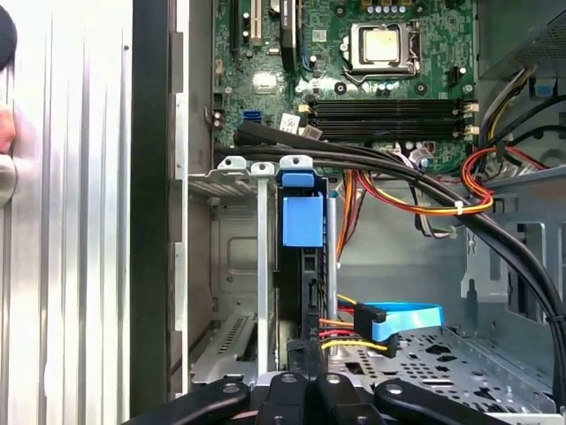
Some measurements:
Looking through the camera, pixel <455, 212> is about 9 inches away.
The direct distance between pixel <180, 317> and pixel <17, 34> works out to 15 inches.
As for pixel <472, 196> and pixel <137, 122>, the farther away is pixel <472, 196>.
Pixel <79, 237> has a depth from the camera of 14 inches.
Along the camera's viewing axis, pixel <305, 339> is 7 inches out.
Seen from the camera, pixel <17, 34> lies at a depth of 14 inches.
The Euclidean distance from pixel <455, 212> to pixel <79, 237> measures 13 inches.
